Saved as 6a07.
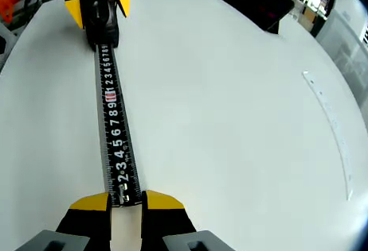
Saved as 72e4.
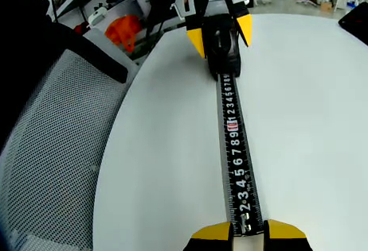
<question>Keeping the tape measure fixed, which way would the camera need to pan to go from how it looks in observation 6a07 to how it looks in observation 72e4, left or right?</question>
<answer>left</answer>
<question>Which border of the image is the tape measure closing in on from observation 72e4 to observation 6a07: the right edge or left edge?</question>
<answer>left edge</answer>
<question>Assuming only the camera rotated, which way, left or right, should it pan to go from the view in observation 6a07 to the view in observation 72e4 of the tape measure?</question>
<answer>left</answer>
